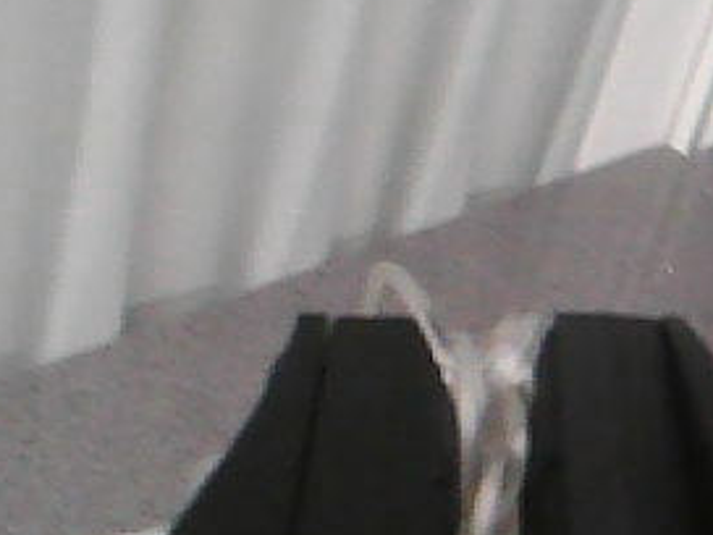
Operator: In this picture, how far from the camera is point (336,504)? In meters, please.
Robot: 0.090 m
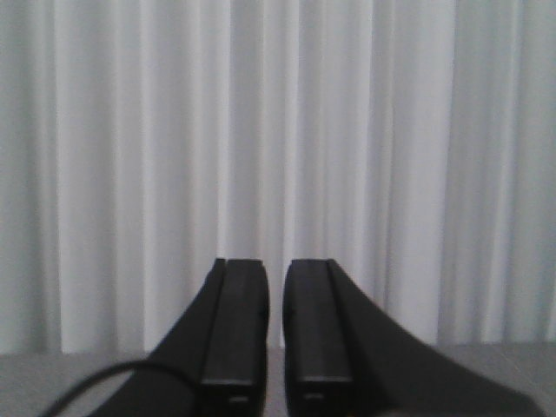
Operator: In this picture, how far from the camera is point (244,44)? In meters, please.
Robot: 0.760 m
